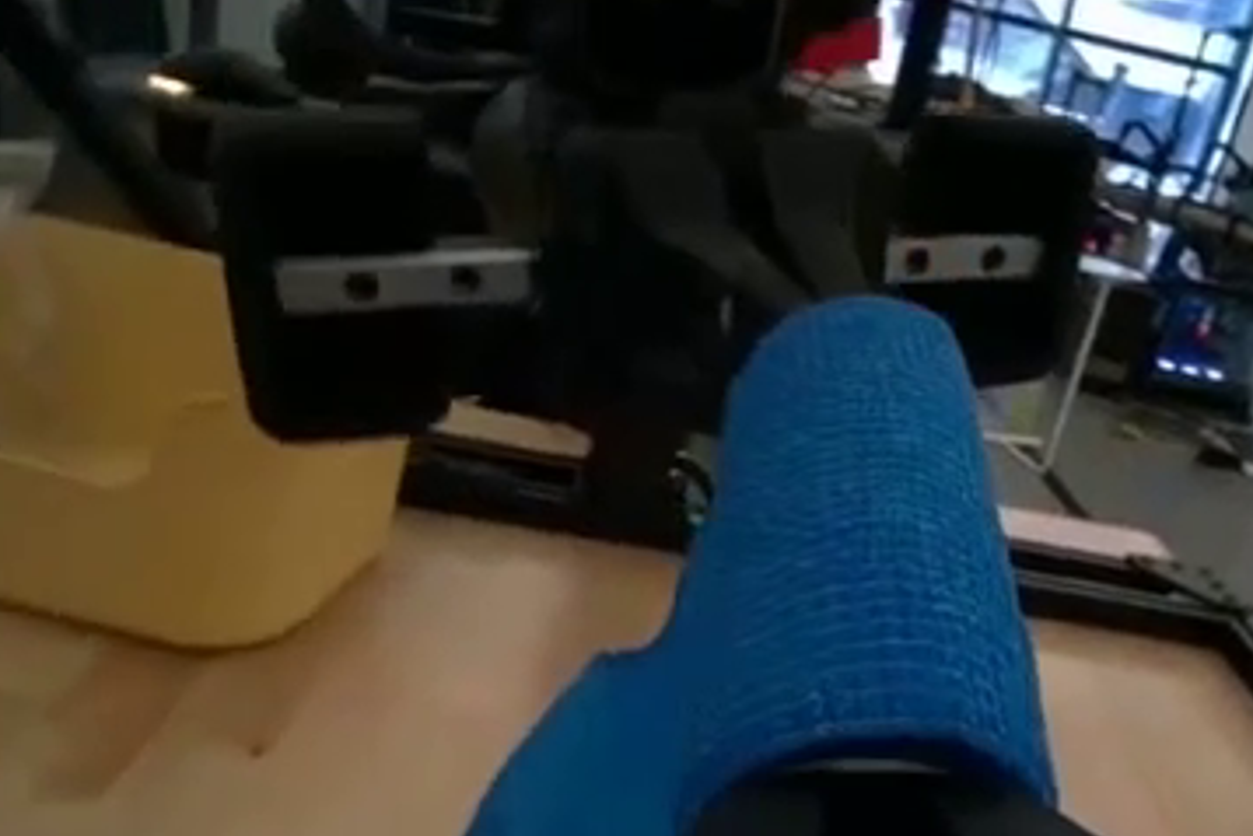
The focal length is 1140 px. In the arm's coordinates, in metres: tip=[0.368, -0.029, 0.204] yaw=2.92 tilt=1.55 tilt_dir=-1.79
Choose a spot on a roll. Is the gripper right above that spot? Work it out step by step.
Roll: at (859, 505)
Going straight down, the gripper lands at: (852, 774)
Offset right in the image ≈ -0.004 m
Offset up in the image ≈ 0.013 m
Image right, in the arm's axes = (cos(yaw), sin(yaw)) = (cos(2.92), sin(2.92)) = (-0.976, 0.220)
Image up, in the arm's axes = (-sin(yaw), cos(yaw)) = (-0.220, -0.976)
Move = offset right × image right + offset up × image up = -0.004 × (-0.976, 0.220) + 0.013 × (-0.220, -0.976) = (0.001, -0.014) m
Goal = tip + move = (0.368, -0.029) + (0.001, -0.014) = (0.369, -0.043) m
Length of the move = √(0.001² + (-0.014)²) = 0.014 m
Lined up (within 0.02 m)? 0.014 < 0.02, so yes
